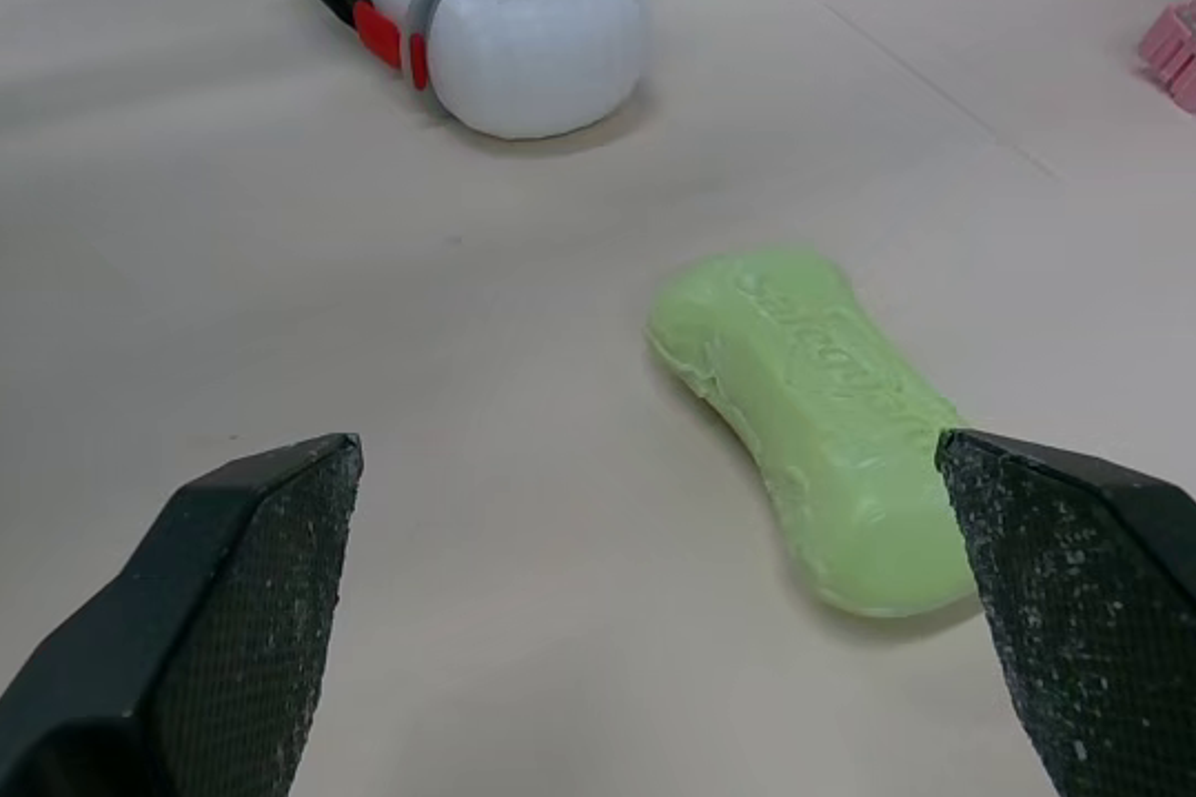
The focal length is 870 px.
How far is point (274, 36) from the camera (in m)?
0.290
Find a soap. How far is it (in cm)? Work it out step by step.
Position in the image: (815, 422)
Opposite edges: (761, 481), (919, 375)
Span in pixels = √((919 − 761)² + (481 − 375)²) = 190 px
True span ≈ 3.7 cm
Depth = focal length × true span / span in pixels = 870 × 3.7 / 190 = 16.9 cm
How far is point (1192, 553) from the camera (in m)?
0.066
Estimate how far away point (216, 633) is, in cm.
6.3
